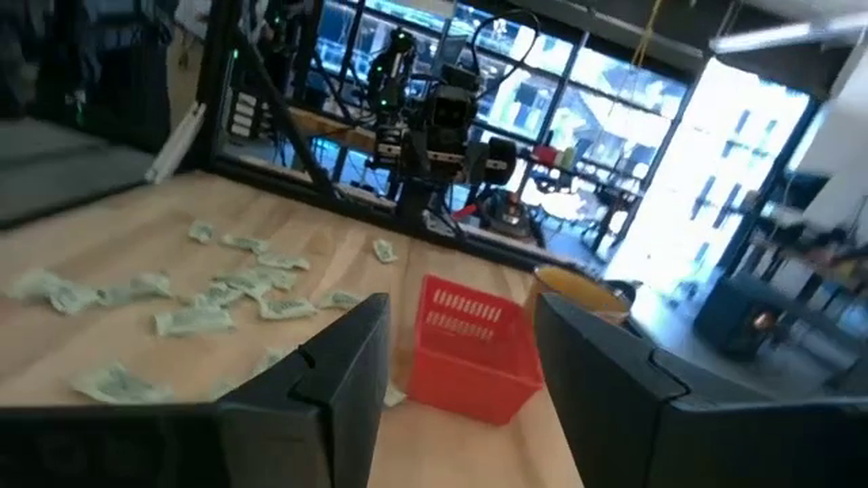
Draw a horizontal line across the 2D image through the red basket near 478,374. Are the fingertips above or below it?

above

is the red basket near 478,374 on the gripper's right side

yes

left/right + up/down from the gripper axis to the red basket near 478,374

right by 2.6 centimeters, then down by 16.3 centimeters

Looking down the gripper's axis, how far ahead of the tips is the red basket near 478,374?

19.2 centimeters

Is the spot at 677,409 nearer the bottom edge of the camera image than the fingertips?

yes

